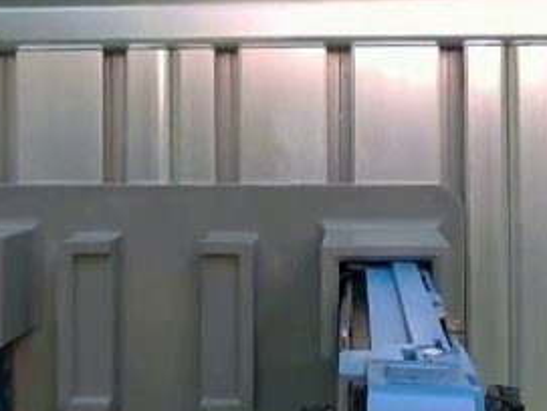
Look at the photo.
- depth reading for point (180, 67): 282 mm.
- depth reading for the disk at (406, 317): 186 mm.
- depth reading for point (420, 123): 276 mm.
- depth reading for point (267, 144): 282 mm.
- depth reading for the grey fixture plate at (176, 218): 279 mm.
